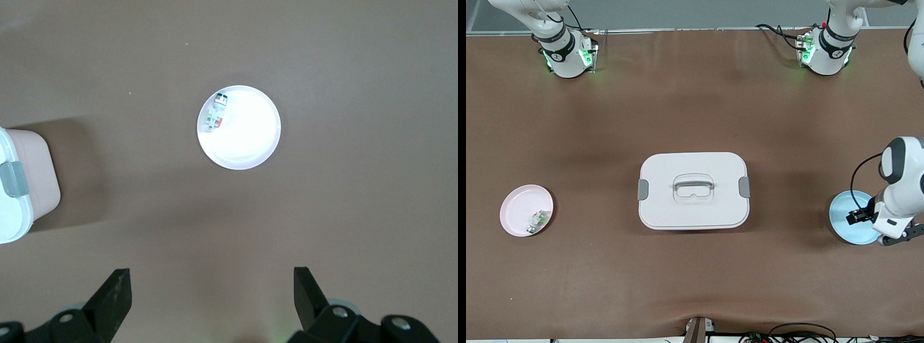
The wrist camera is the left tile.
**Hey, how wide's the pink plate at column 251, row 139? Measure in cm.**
Best guess: 18.5 cm.

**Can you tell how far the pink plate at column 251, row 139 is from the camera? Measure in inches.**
Estimated at 24.6 in.

